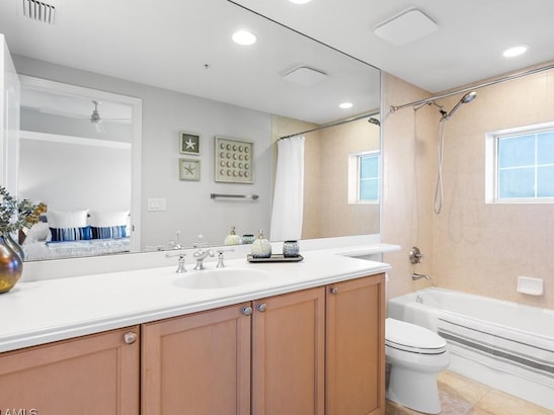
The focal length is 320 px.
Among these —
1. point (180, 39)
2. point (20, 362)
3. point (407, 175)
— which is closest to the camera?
point (20, 362)

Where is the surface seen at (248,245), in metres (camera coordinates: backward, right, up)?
(-1.92, -0.17, -0.23)

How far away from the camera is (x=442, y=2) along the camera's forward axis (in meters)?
1.73

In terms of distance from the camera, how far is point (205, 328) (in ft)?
3.59

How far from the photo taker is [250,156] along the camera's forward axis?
1.95m

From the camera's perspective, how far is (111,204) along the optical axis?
1.52 m

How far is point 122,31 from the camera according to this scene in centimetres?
160

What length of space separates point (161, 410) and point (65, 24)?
5.25 ft

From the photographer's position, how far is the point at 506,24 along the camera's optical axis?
1905 mm

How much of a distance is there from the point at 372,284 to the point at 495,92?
7.15ft

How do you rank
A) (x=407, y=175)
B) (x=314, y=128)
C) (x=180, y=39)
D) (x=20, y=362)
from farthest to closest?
(x=407, y=175) > (x=314, y=128) > (x=180, y=39) > (x=20, y=362)

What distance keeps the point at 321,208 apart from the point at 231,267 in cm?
94

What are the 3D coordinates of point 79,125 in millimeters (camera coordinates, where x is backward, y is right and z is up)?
(-1453, -870, 364)

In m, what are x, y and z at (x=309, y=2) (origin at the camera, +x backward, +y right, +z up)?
(-1.78, 0.18, 1.14)

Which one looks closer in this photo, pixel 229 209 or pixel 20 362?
pixel 20 362

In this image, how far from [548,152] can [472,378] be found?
1844mm

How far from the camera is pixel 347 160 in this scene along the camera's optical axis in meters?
2.46

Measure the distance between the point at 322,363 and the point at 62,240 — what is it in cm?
126

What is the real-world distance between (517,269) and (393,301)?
39.9 inches

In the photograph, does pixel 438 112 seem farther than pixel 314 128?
Yes

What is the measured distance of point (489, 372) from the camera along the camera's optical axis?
6.94 ft

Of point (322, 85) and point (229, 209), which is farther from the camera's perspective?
point (322, 85)

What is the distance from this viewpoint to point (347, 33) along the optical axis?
208cm
